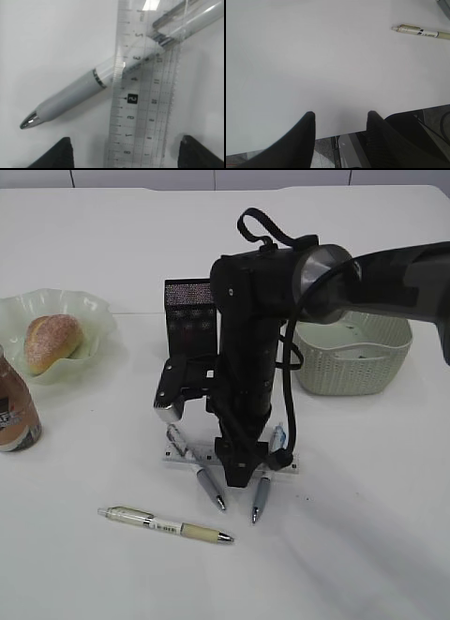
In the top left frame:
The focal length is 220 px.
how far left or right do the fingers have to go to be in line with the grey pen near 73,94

left by 2.6 cm

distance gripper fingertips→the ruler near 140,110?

about 2.4 cm

